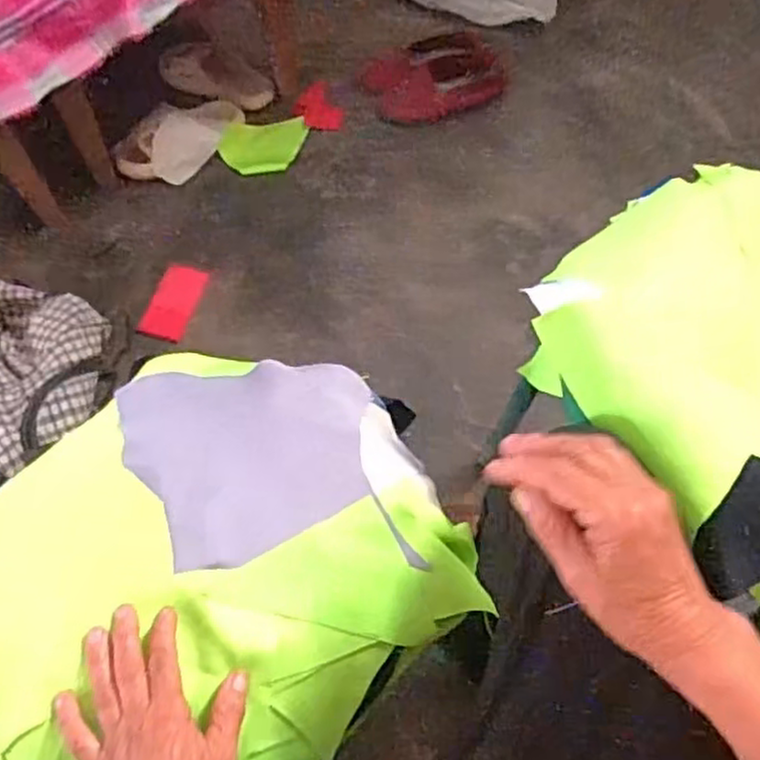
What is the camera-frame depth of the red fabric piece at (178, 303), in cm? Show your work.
Opposite edges: (191, 267), (156, 338)
True size across the line of sight ≈ 12.6 cm
Apparent size = √((191 − 156)² + (338 − 267)²) = 79 px
Focal length ≈ 730 px
Depth = focal length × true size / apparent size = 730 × 12.6 / 79 = 116.4 cm
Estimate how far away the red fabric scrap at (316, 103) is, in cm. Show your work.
Opposite edges: (309, 86), (338, 129)
True size across the line of sight ≈ 9.4 cm
Apparent size = √((338 − 309)² + (129 − 86)²) = 52 px
Depth = focal length × true size / apparent size = 730 × 9.4 / 52 = 132.0 cm
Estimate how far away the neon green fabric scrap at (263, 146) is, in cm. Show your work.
Opposite edges: (217, 149), (306, 140)
True size across the line of sight ≈ 15.4 cm
Apparent size = √((306 − 217)² + (149 − 140)²) = 89 px
Depth = focal length × true size / apparent size = 730 × 15.4 / 89 = 126.3 cm
